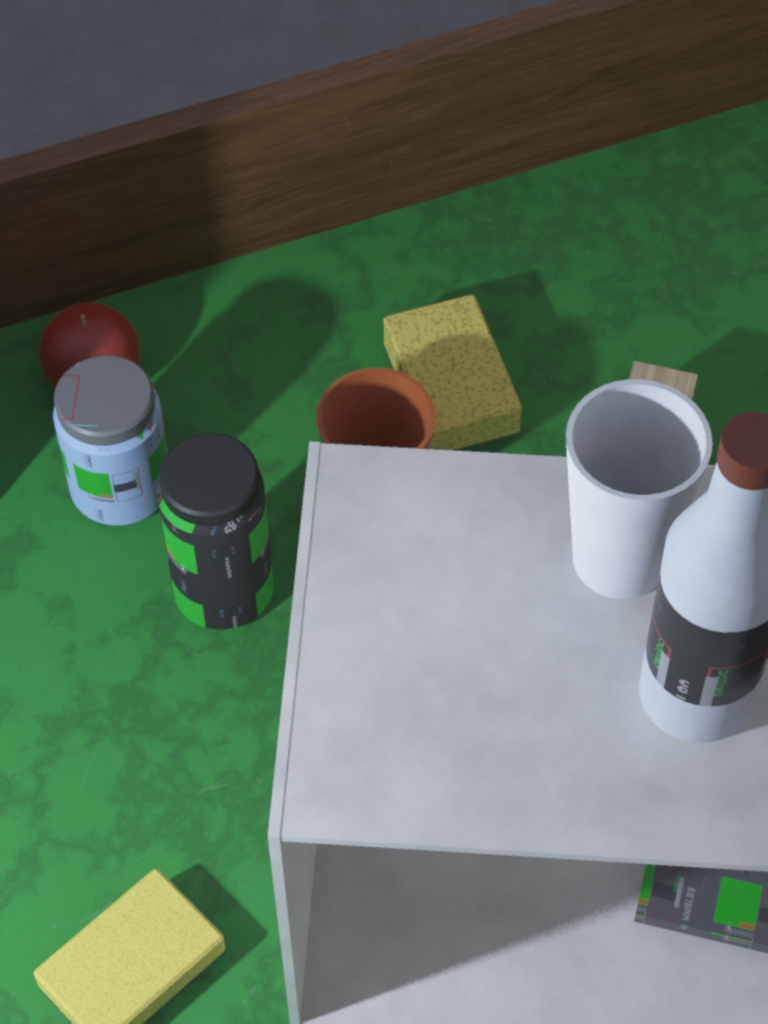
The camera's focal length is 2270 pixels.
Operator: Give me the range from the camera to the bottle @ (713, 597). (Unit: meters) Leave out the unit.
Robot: 1.04
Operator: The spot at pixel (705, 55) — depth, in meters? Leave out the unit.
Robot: 1.69
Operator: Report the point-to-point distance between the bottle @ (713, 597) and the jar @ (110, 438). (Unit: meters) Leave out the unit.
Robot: 0.54
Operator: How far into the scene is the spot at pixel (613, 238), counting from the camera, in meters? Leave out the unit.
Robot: 1.69
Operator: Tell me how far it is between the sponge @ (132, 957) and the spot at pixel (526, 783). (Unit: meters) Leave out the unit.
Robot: 0.34
